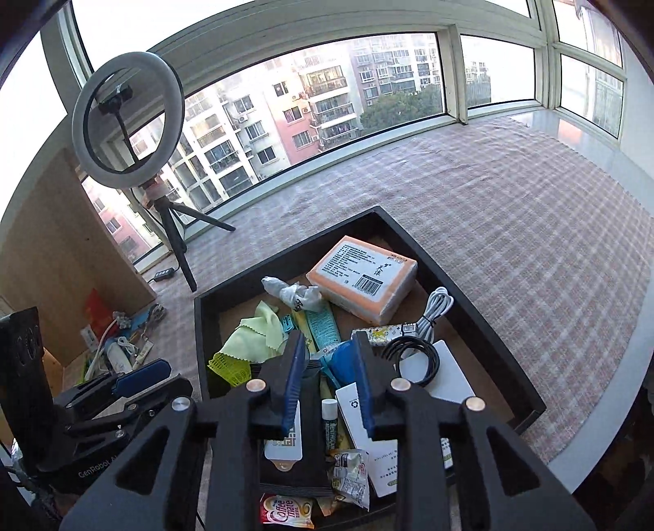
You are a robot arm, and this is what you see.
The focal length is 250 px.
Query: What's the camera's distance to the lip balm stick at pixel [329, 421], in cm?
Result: 21.0 cm.
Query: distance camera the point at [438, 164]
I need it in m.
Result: 0.487 m.
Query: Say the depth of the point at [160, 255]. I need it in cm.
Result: 54.4 cm.
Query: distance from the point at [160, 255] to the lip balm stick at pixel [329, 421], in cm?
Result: 58.0 cm.
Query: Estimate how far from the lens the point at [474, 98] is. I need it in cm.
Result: 60.5 cm.
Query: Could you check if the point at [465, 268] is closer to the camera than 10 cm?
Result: Nope.
